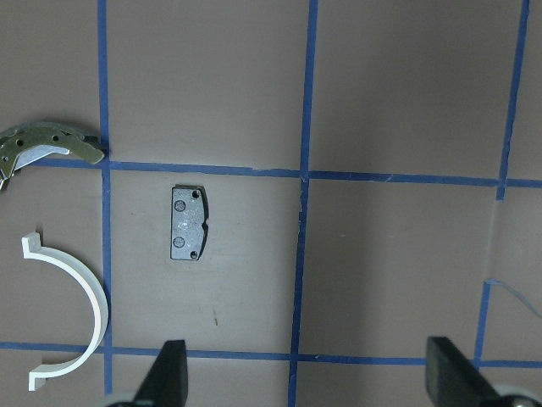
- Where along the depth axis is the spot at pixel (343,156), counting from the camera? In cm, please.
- 47.5 centimetres.
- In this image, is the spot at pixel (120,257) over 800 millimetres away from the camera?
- No.
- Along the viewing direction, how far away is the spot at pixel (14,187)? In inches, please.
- 18.7 inches.
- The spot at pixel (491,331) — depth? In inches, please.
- 20.2 inches.
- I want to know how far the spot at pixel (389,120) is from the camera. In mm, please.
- 469 millimetres.
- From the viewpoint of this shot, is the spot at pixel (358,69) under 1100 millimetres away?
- Yes.
